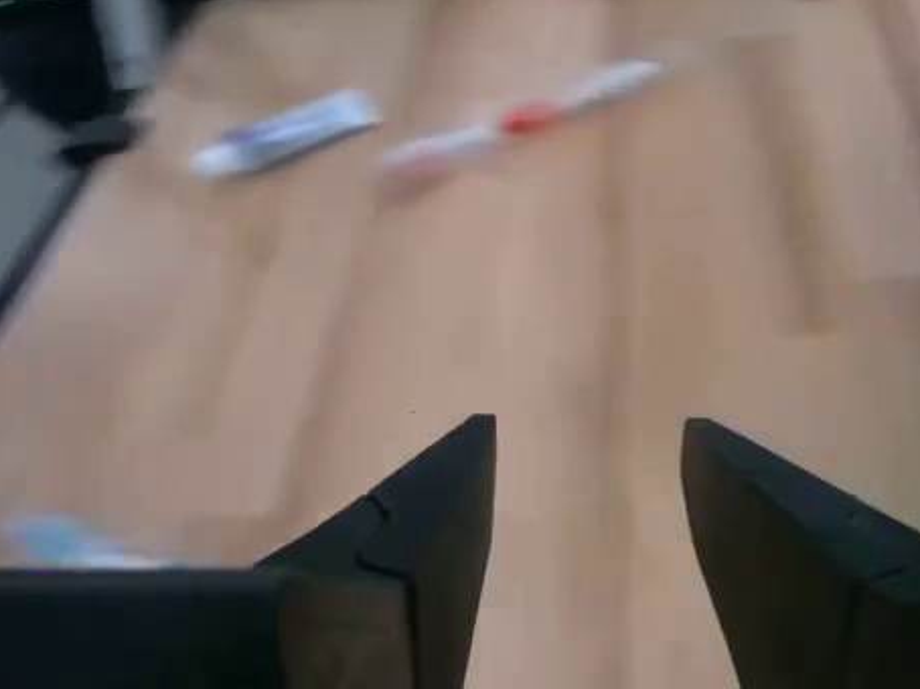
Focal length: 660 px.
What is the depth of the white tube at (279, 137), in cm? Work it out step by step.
Physical span ≈ 10.9 cm
Endpoints: (194, 170), (373, 103)
Span in the image = √((373 - 194)² + (170 - 103)²) = 191 px
Depth = focal length × physical span / span in the image = 660 × 10.9 / 191 = 37.7 cm
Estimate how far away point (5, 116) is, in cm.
47.3
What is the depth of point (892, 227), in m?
0.282
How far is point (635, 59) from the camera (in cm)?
36.6
